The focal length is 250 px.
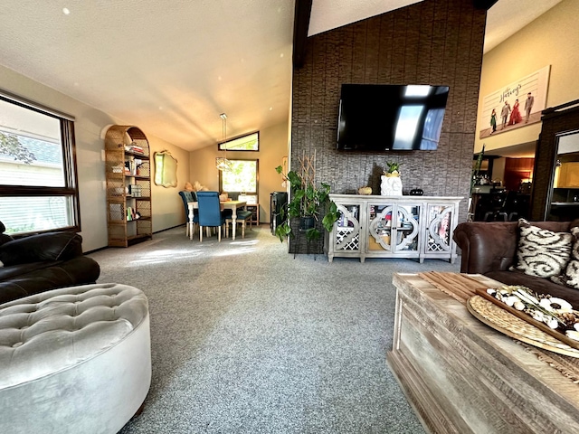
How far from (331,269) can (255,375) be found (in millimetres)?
2040

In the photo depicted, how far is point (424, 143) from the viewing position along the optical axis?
359 cm

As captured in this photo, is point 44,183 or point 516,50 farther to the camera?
point 516,50

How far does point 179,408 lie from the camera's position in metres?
1.14

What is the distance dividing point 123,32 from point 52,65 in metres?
0.97

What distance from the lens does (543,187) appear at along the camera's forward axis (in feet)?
12.4

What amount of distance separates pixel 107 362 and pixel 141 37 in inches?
124

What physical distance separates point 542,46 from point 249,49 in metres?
5.18

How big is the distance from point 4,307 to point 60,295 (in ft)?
0.62

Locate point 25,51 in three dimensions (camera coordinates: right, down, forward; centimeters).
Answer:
(-261, -164, 248)

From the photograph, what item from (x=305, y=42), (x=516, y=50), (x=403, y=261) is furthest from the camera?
(x=516, y=50)

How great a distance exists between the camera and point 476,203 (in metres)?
6.14

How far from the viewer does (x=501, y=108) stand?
540 cm

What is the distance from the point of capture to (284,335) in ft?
5.72

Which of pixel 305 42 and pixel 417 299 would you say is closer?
pixel 417 299

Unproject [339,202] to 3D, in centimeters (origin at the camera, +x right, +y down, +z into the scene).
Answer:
(70, -20, 349)

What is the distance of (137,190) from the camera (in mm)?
4656

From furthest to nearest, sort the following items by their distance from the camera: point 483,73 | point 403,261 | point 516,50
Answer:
point 483,73
point 516,50
point 403,261

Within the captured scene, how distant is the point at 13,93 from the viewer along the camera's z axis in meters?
2.69

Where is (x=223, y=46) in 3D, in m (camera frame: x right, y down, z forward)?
(-0.85, -2.20, 3.24)

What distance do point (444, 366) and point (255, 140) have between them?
7.36m

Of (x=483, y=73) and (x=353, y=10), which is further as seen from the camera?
(x=483, y=73)

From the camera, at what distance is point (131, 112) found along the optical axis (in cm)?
431
